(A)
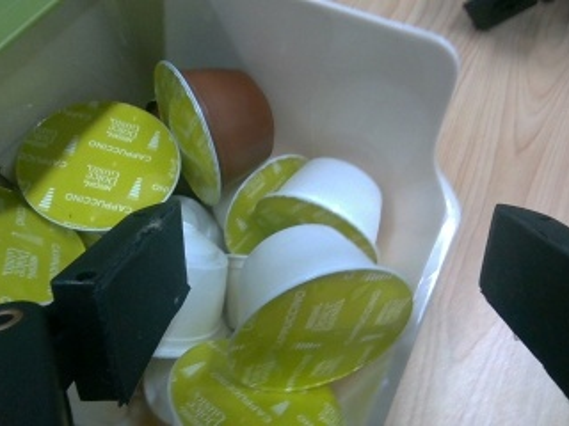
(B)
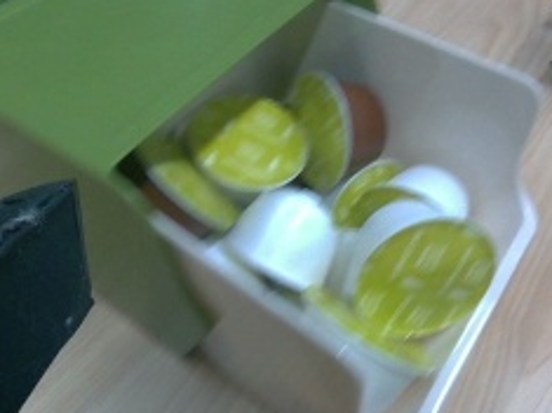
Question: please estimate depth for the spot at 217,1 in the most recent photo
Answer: ~8.3 inches.

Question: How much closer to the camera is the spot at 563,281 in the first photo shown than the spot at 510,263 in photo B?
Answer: 5.3 inches.

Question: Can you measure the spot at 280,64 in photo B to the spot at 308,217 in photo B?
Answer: ~3.4 inches.

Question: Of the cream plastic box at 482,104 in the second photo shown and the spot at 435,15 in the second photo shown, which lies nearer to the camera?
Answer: The cream plastic box at 482,104 in the second photo shown.

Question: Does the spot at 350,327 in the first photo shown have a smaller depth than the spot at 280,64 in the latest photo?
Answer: Yes.

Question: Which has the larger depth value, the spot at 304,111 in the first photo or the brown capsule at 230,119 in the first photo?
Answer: The spot at 304,111 in the first photo.

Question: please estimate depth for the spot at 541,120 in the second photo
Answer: ~13.2 inches.

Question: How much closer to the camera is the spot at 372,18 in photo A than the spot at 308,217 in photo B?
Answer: 3.6 inches.

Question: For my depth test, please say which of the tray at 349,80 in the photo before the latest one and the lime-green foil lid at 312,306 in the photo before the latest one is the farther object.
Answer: The tray.

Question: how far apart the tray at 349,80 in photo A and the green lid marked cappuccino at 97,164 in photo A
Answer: ~3.7 inches.

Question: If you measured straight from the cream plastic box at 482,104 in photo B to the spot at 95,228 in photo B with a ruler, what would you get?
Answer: ~6.5 inches.

